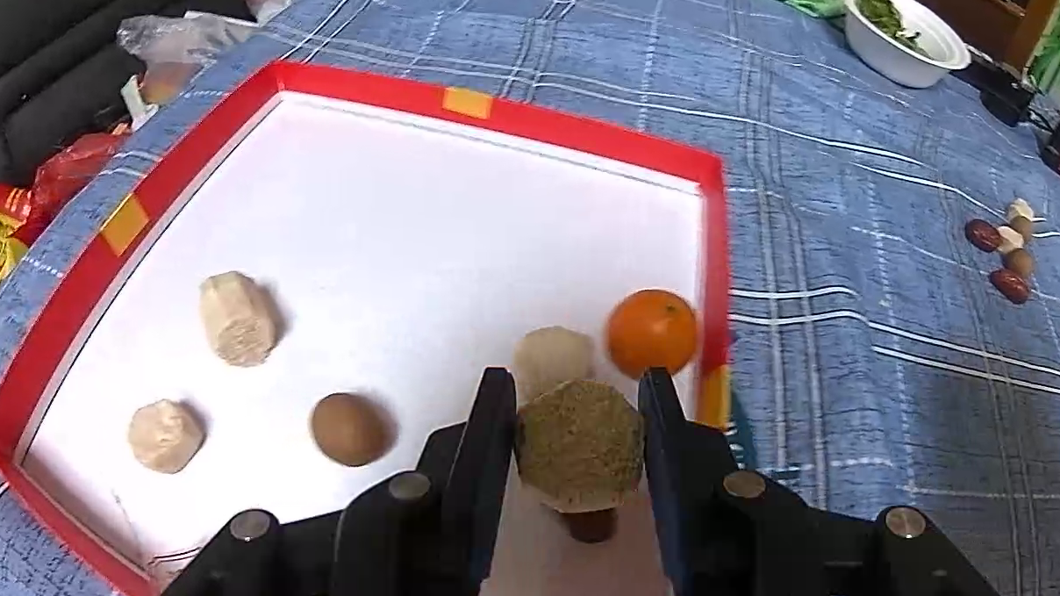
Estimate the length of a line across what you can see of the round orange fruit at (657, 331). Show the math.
Physical size ≈ 3.1 cm
Opposite edges: (606, 338), (697, 326)
Size in pixels = √((697 − 606)² + (338 − 326)²) = 92 px
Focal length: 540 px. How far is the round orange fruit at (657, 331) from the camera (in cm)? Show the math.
Depth = focal length × physical size ÷ size in pixels = 540 × 3.1 ÷ 92 = 18.2 cm
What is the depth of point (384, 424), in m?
0.164
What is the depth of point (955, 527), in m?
0.160
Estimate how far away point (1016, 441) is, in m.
0.189
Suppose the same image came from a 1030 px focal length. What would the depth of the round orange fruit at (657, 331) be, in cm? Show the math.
Depth = focal length × physical size ÷ size in pixels = 1030 × 3.1 ÷ 92 = 34.7 cm
